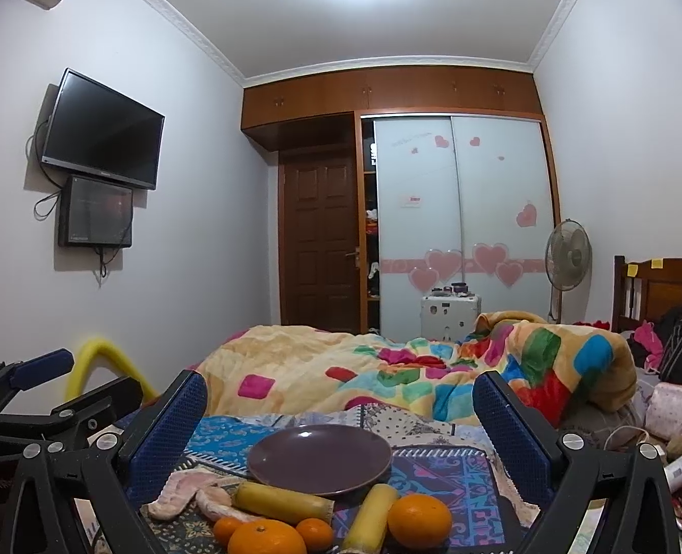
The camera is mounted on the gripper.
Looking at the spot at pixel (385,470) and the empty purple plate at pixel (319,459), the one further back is the empty purple plate at pixel (319,459).
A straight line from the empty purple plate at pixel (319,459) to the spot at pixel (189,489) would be 19 centimeters long.
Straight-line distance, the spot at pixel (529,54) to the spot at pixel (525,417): 291 centimeters.
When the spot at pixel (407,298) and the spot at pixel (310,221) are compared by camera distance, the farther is the spot at pixel (310,221).
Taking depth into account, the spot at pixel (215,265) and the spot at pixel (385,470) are 208 centimeters apart.
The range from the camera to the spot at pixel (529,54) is 174 centimeters.
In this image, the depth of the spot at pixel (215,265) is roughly 215 centimeters.
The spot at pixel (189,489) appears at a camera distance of 28 centimeters.
